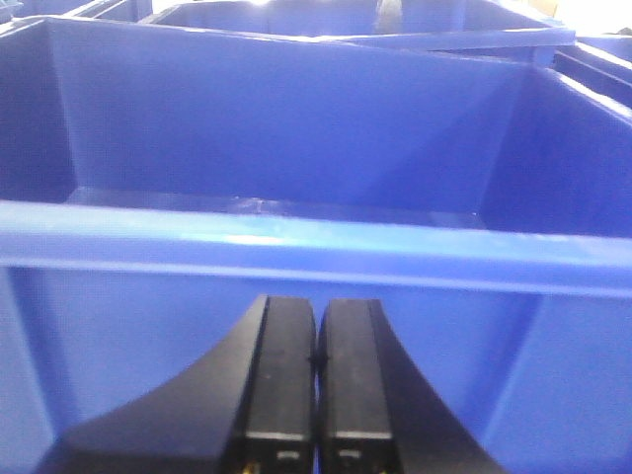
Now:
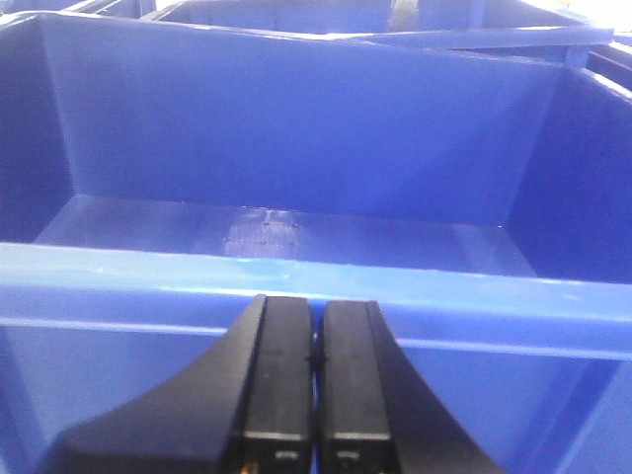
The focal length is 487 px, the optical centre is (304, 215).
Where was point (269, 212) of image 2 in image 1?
[260, 203]
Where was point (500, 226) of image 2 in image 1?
[474, 213]
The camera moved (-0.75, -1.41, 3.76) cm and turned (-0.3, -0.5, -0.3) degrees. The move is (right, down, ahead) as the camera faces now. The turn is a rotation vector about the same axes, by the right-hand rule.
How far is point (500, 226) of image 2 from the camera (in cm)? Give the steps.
Same point in image 1: (474, 213)
Lens distortion: small
Without the rotation = (474, 213) rotated by (0.3, 0.5, 0.3) degrees = (479, 211)
Parallax in x = 479 - 500 = -21 px
Pixels from centre = 479 - 304 = 175 px
Depth = (focal length · move right - pixels from centre · move ahead) / parallax = (487 · (-0.75) - 175 · 3.76) / (-21) = (-365.25 - 658) / (-21) = -1023.25 / (-21) = 48.7 cm
